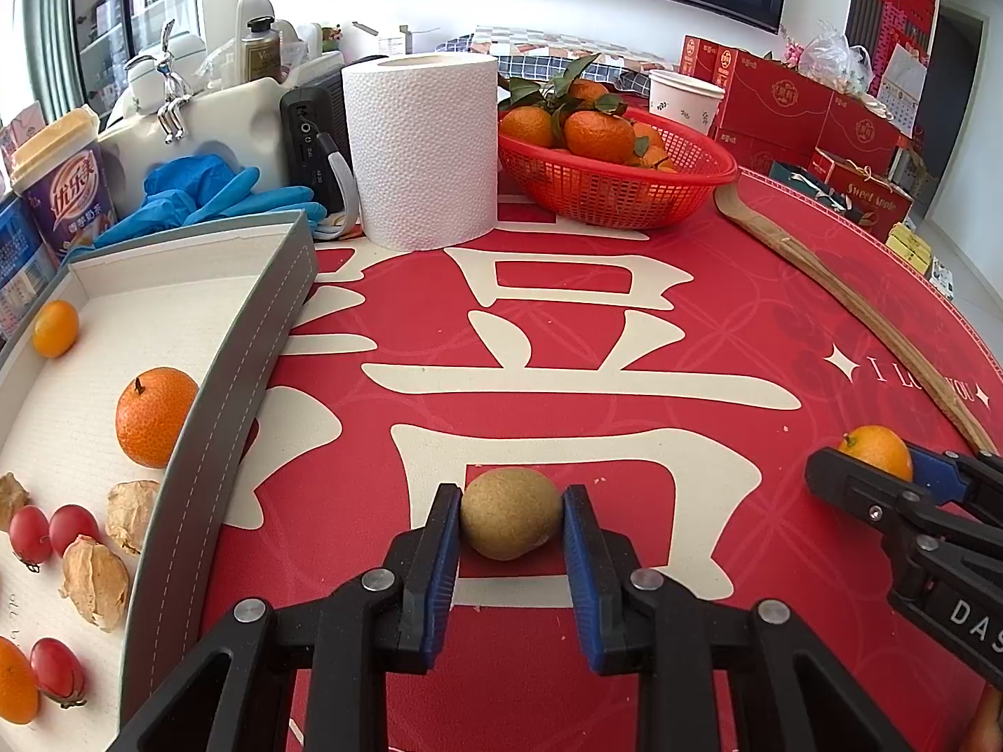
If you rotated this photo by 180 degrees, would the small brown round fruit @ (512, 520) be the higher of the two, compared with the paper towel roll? Yes
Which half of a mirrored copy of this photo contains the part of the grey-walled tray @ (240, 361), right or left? Right
